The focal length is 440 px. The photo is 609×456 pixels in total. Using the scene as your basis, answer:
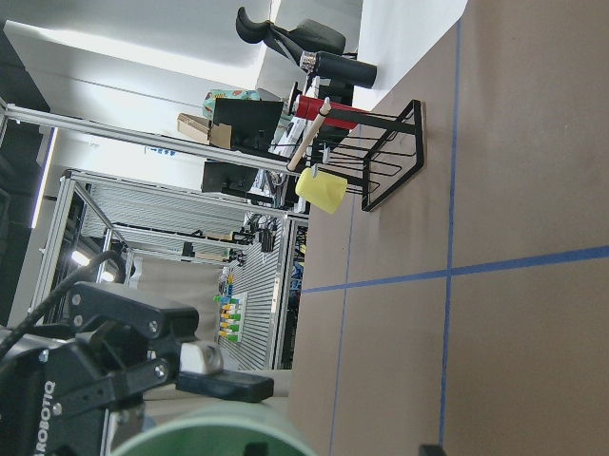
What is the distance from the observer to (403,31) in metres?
1.159

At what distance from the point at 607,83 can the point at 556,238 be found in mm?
150

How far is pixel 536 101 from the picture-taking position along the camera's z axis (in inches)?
19.18

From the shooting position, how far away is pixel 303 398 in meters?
1.162

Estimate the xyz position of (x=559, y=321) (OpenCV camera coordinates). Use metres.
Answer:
(0.238, 0.089, 0.410)

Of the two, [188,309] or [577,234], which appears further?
[577,234]

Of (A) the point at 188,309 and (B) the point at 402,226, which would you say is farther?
(B) the point at 402,226

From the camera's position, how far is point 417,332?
65.3 cm

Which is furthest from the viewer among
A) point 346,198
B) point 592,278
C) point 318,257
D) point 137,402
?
point 318,257

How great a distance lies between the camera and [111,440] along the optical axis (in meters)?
0.222

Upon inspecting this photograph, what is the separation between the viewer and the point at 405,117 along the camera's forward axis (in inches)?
31.36

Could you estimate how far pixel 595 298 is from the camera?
37.7cm

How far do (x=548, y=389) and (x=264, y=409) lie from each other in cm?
33.2

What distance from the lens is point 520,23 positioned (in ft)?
1.753

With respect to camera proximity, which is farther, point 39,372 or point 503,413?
point 503,413

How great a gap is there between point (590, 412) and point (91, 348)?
386mm

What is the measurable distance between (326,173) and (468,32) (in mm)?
345

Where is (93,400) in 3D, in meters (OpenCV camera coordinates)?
(-0.108, 0.090, 0.225)

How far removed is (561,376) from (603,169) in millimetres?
190

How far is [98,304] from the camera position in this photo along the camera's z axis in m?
0.252

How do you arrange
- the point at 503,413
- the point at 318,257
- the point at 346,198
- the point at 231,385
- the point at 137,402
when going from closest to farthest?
the point at 231,385
the point at 137,402
the point at 503,413
the point at 346,198
the point at 318,257

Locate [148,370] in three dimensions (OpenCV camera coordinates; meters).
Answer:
(-0.079, 0.073, 0.223)

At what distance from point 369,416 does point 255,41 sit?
101.10 inches
